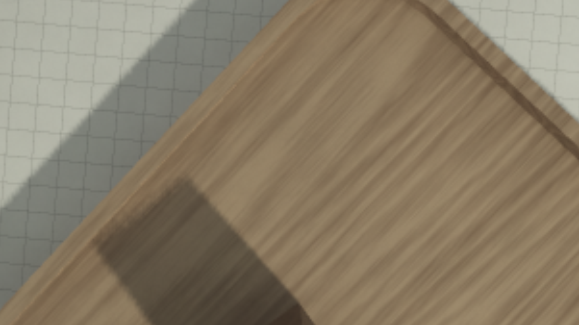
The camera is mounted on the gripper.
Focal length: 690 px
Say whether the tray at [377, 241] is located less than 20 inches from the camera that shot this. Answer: Yes.
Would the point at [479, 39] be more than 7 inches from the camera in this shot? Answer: Yes.
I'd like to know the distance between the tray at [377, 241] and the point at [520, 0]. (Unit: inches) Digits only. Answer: 4.2
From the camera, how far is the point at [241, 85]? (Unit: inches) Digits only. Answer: 10.2
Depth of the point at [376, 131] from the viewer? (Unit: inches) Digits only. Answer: 10.3
